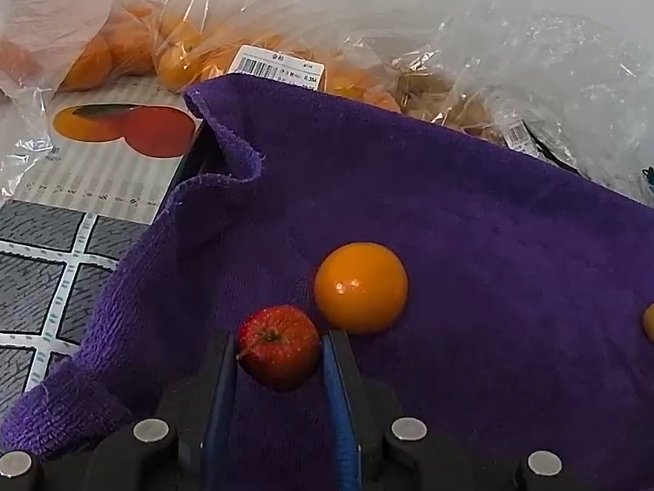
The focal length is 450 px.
Q1. narrower than 0.068 m, the round orange fruit seen at (359, 284)? (yes/no)
A1. yes

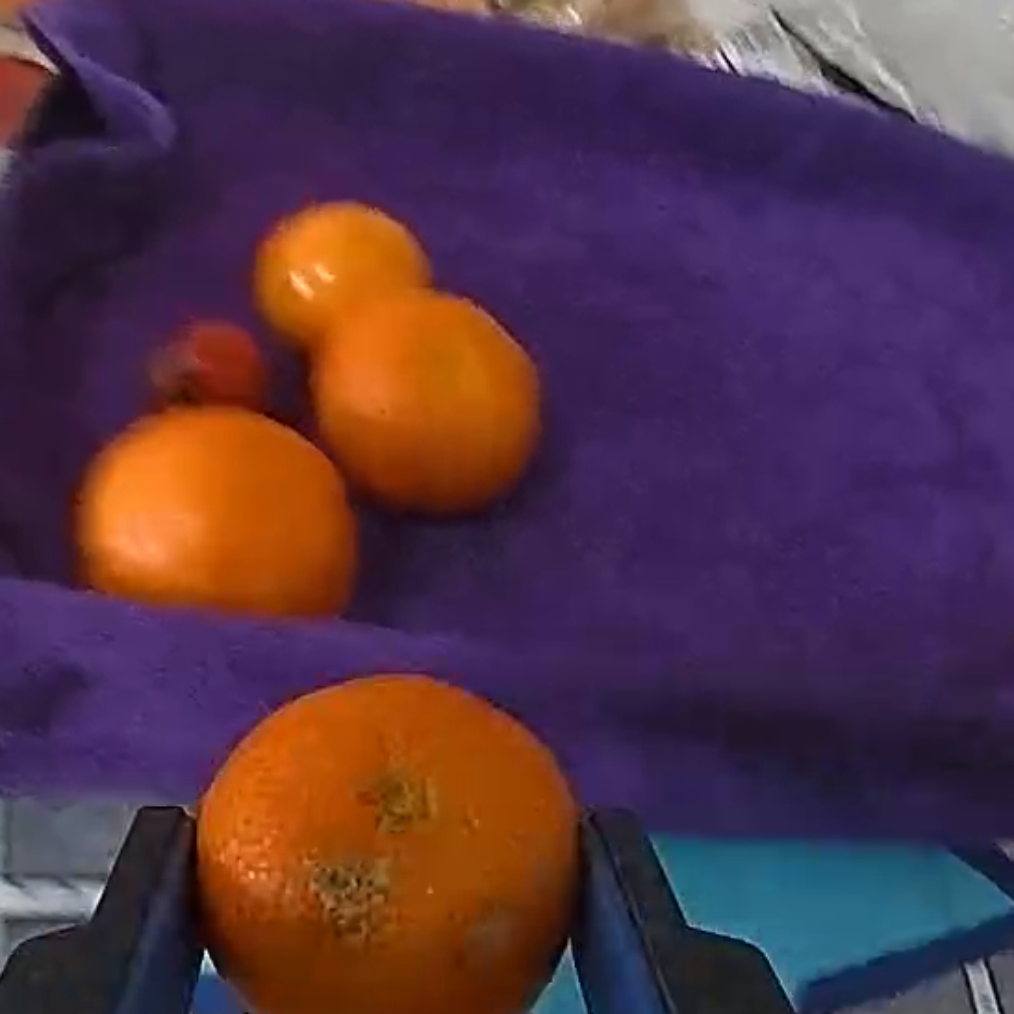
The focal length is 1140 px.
Q2. narrower than 0.02 m, the big orange seen at (419, 379)? (yes/no)
A2. no

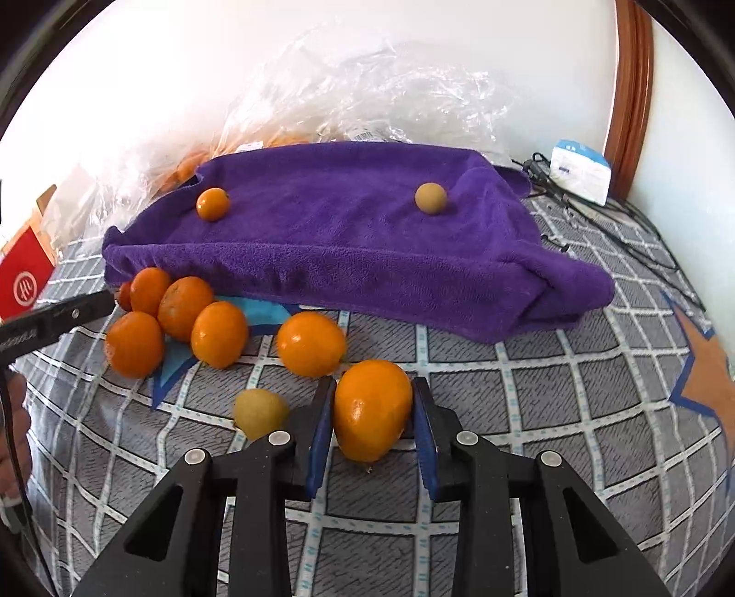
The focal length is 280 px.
Q3. narrower than 0.014 m, the big round orange seen at (312, 345)? (yes/no)
A3. no

